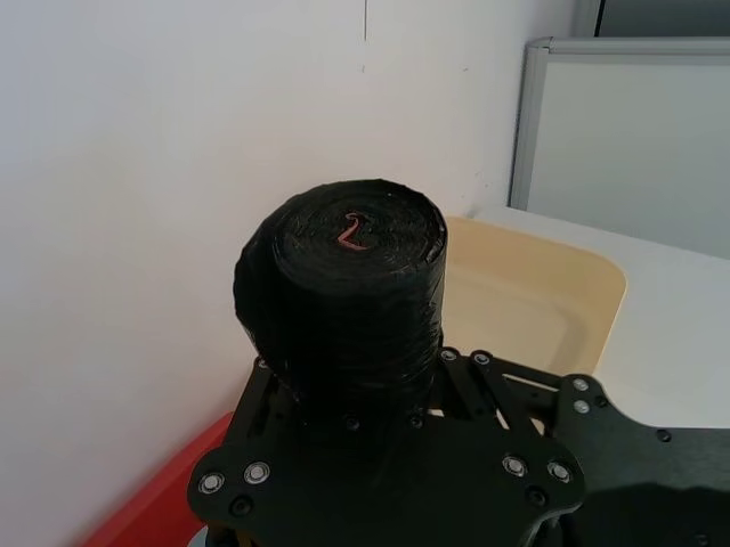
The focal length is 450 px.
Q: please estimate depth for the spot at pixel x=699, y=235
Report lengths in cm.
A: Roughly 81.2 cm.
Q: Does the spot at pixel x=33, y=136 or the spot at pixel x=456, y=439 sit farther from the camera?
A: That would be the spot at pixel x=33, y=136.
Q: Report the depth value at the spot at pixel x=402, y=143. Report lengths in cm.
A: 52.5 cm from the camera.
